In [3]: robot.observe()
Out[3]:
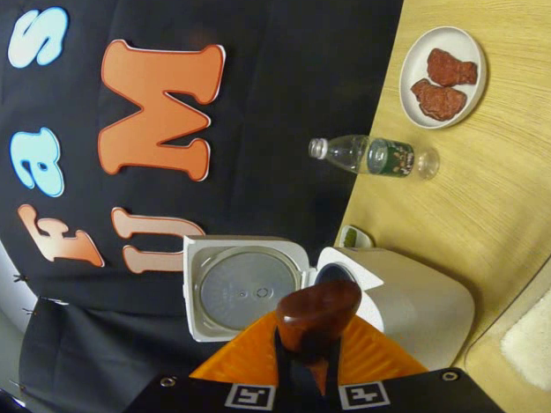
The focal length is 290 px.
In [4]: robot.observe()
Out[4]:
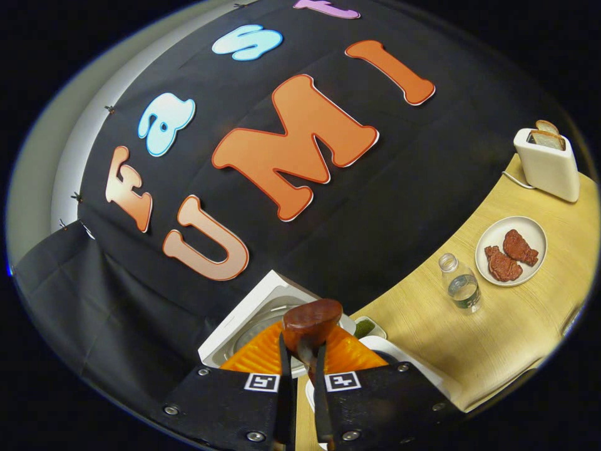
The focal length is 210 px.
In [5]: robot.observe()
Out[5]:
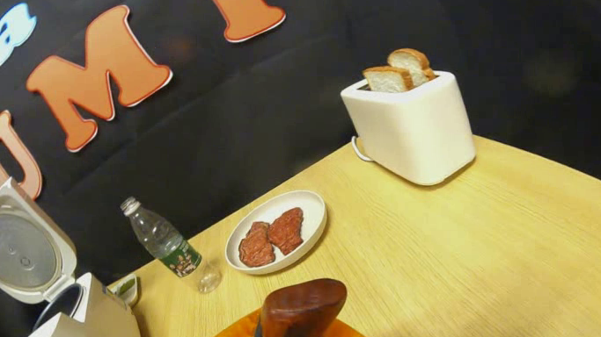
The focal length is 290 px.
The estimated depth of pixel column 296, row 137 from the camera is 72.2 cm.
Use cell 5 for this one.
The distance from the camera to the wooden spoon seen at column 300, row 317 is 8.3 cm.
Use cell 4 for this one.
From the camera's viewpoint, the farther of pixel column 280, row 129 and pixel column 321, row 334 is pixel column 280, row 129.
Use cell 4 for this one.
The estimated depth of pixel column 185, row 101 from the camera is 40.7 cm.
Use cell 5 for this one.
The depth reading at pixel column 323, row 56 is 66.0 cm.
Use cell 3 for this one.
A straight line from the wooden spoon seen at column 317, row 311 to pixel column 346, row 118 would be 67.0 cm long.
